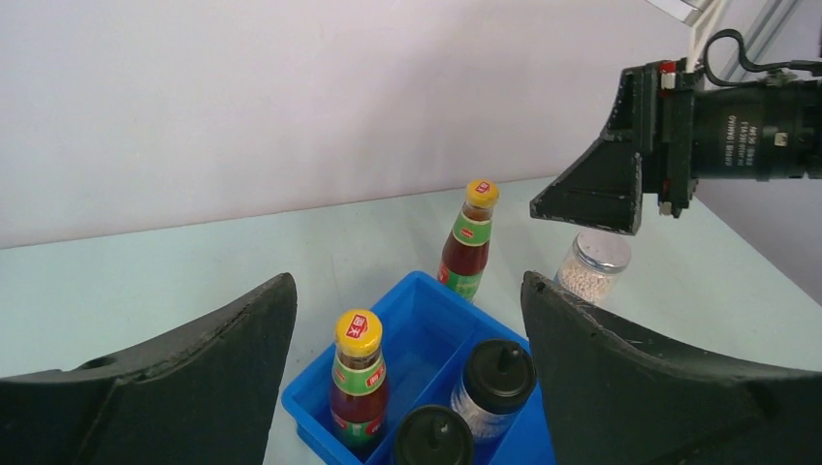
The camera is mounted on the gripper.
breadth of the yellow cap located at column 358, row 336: 3.1 cm
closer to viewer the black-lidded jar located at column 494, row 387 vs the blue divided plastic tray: The black-lidded jar
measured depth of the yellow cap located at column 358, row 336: 28.2 cm
